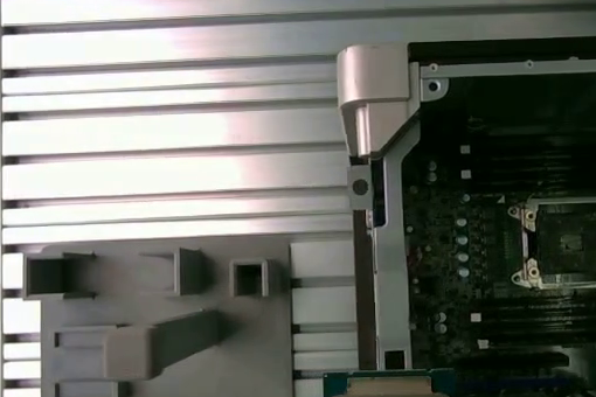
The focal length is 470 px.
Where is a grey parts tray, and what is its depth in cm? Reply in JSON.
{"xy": [167, 350], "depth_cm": 28.7}
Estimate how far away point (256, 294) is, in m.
0.399
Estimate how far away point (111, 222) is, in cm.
41.0
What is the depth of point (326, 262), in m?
0.406
